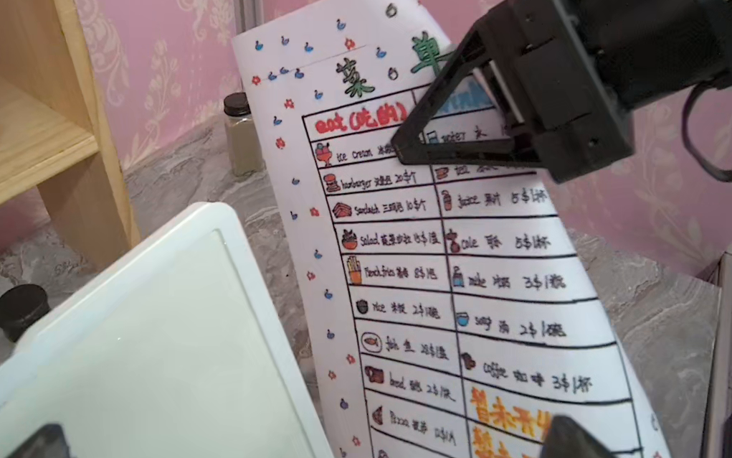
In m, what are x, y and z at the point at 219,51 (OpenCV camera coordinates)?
(-0.253, -0.285, 0.776)

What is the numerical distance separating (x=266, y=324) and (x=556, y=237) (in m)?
0.14

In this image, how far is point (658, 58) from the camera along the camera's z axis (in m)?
0.18

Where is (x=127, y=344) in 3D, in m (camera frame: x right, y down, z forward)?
(-0.087, 0.039, 0.171)

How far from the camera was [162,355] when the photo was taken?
183 mm

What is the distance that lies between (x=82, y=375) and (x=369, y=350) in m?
0.17

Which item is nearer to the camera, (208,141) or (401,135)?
(401,135)

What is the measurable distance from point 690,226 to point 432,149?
20.79 inches

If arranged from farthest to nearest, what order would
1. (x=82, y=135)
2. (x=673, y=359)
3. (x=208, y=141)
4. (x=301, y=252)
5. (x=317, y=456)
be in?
1. (x=208, y=141)
2. (x=673, y=359)
3. (x=82, y=135)
4. (x=301, y=252)
5. (x=317, y=456)

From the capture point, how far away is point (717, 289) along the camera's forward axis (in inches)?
23.34

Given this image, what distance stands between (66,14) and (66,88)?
63mm

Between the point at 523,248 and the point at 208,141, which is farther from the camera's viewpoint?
the point at 208,141

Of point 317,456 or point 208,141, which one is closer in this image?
point 317,456

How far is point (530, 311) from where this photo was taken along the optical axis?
0.814 ft

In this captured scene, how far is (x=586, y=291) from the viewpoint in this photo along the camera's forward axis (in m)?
0.24

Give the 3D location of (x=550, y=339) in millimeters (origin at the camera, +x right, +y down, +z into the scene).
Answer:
(84, 47, 246)

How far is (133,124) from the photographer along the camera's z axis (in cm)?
68.1

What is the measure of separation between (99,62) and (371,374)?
21.54 inches

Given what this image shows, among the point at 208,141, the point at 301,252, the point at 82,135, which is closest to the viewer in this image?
the point at 301,252

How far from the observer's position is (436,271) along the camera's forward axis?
0.27 metres

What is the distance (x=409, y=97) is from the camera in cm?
24.7

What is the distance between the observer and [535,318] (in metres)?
0.25

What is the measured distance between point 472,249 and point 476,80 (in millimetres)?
80
